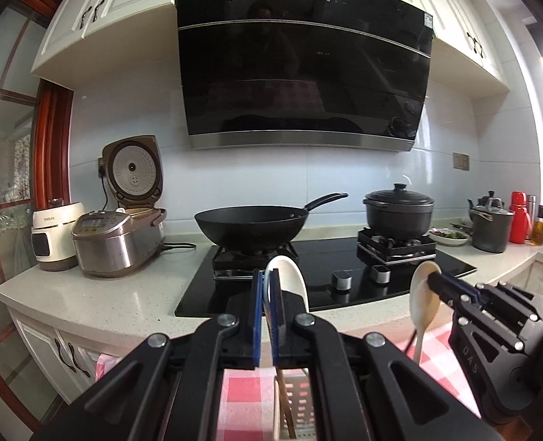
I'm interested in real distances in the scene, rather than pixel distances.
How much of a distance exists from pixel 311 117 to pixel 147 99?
0.695 meters

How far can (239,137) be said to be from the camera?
74.0 centimetres

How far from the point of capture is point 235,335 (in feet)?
0.249

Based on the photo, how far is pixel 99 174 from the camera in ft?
2.598

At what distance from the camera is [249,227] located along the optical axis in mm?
479

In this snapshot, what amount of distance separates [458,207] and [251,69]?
1.300 meters

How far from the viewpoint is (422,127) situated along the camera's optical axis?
88.8 cm

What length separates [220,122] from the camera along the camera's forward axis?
694mm

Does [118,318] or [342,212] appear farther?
[342,212]

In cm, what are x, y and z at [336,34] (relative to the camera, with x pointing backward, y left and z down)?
(-50.8, -21.1, -58.7)

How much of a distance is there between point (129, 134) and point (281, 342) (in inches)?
40.64

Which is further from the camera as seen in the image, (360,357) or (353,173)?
(353,173)

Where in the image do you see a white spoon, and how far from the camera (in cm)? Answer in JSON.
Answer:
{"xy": [289, 276], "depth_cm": 14.5}

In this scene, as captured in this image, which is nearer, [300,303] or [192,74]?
[300,303]

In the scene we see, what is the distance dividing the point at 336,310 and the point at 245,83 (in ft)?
2.209

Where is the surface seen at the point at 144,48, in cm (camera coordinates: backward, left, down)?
(-69.5, 58.9, -80.8)

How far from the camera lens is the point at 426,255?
578 millimetres

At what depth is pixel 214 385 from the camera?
0.050 meters

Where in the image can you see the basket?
(296, 415)
